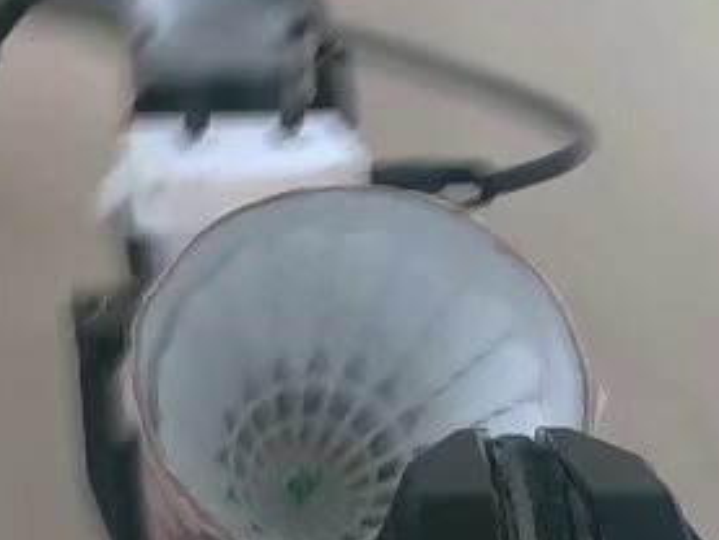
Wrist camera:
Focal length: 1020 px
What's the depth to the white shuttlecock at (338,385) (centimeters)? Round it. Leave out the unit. 17
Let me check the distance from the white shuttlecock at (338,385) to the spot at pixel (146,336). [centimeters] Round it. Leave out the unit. 4
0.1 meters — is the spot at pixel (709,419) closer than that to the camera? no
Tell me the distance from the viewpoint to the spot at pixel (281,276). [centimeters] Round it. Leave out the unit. 16
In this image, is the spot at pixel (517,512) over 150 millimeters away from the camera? no
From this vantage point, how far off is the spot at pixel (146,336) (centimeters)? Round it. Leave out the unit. 15
